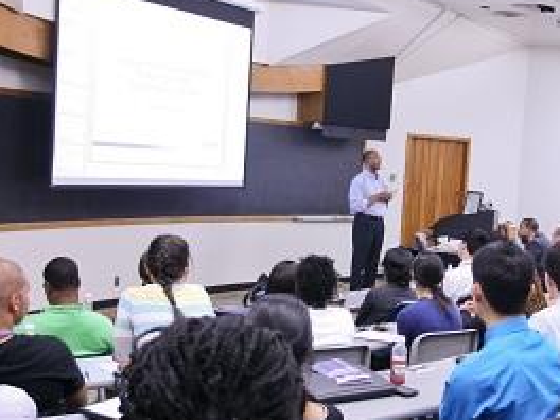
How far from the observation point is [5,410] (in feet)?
8.21

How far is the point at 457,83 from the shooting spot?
1539 cm

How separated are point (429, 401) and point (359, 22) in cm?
896

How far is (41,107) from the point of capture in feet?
29.6

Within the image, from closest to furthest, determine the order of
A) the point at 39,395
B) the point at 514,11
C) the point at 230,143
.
the point at 39,395
the point at 230,143
the point at 514,11

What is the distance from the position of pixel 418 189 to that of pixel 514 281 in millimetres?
12065

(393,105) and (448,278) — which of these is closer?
(448,278)

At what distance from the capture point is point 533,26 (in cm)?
1404

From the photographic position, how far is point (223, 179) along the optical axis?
1067 centimetres

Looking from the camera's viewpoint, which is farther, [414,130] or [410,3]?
[414,130]

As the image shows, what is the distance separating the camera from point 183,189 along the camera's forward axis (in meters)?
10.7

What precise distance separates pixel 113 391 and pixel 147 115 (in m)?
5.77

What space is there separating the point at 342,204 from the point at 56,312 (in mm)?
8813

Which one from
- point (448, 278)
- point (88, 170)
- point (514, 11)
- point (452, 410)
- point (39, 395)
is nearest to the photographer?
point (452, 410)

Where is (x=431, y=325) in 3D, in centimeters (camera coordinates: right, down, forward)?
(78, 59, 465)

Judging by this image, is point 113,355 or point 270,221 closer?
point 113,355

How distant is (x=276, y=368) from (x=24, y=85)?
26.5 feet

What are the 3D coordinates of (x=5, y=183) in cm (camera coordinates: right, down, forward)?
(-238, -23, 866)

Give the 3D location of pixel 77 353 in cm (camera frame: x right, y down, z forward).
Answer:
(-89, 65, 434)

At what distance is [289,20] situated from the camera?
1212 cm

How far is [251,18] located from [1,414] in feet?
28.4

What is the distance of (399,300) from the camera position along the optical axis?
219 inches

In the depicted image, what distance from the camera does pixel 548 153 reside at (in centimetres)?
1636
